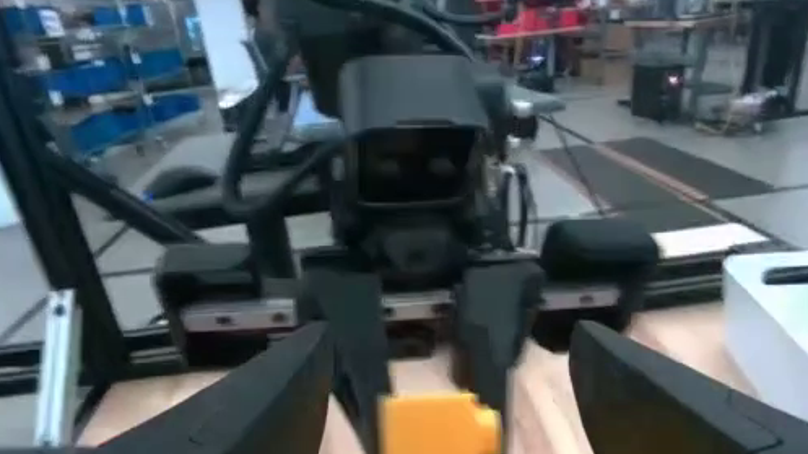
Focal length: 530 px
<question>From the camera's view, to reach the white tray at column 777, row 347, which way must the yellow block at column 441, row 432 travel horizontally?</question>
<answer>Right</answer>
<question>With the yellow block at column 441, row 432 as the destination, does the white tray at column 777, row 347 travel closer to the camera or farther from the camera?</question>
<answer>Closer</answer>
